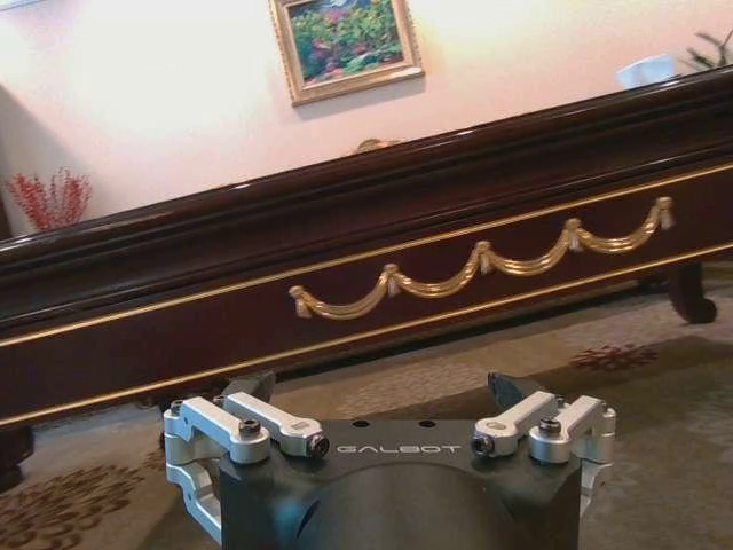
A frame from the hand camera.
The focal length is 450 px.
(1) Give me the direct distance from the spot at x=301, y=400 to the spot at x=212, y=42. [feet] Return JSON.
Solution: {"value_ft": 7.3}
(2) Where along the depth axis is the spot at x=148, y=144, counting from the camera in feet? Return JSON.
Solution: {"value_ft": 8.6}
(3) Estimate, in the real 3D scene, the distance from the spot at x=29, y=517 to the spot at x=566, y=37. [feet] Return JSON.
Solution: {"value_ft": 10.5}
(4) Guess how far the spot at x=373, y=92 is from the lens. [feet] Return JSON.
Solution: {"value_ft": 8.6}
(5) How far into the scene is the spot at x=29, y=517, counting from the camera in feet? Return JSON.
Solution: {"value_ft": 3.4}
